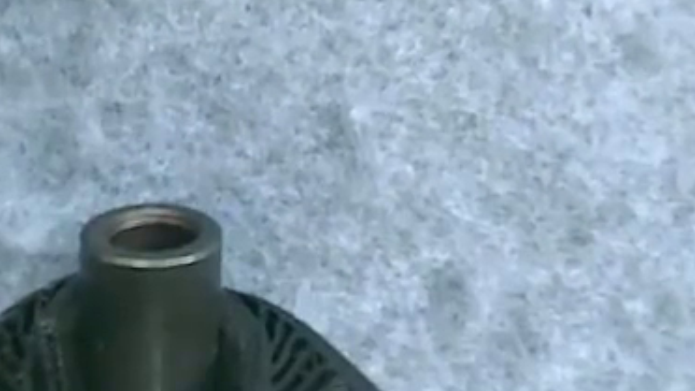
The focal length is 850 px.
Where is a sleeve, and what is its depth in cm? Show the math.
Pixel: (146, 332)
Endpoints: (56, 349), (225, 349)
Size in pixels = 225 - 56 = 169 px
True size ≈ 2.2 cm
Depth = focal length · true size / size in pixels = 850 · 2.2 / 169 = 11.1 cm
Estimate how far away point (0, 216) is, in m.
0.133
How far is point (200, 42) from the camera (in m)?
0.133
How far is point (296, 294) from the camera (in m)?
0.133
